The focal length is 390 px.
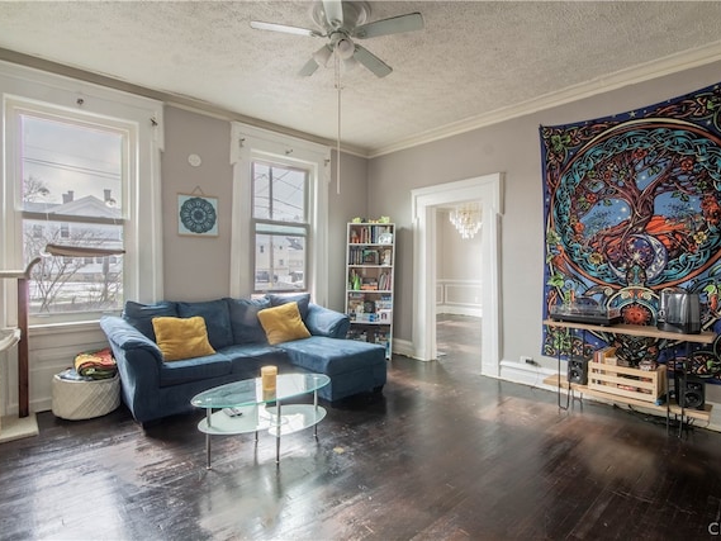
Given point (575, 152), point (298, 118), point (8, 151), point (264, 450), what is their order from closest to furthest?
point (264, 450) < point (8, 151) < point (575, 152) < point (298, 118)

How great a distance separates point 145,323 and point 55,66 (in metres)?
2.27

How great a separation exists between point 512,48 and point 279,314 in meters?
3.14

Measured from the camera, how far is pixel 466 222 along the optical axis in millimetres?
7974

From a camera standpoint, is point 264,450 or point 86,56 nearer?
point 264,450

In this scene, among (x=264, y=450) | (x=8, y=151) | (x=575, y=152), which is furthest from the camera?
(x=575, y=152)

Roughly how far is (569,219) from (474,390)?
1851 millimetres

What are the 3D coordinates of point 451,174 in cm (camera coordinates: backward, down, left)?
(-471, -115, -108)

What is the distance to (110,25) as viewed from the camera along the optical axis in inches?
106

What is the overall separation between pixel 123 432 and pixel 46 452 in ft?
1.45

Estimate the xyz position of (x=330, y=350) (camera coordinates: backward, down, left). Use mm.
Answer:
(-3618, 735, 283)

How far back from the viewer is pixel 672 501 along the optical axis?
209 cm

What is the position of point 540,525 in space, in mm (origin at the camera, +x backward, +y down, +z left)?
(-1882, 1208, -852)

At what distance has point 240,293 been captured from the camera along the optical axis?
4374mm

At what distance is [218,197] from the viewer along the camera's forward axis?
420 centimetres

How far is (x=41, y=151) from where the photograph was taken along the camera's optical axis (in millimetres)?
3294

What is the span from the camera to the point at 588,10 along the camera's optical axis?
2.57 meters

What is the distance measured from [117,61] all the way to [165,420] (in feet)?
9.55

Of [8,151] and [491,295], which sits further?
[491,295]

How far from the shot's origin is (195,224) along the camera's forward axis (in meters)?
4.03

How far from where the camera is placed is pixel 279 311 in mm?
4164

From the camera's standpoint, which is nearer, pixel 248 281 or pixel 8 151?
pixel 8 151

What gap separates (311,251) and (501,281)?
2348mm
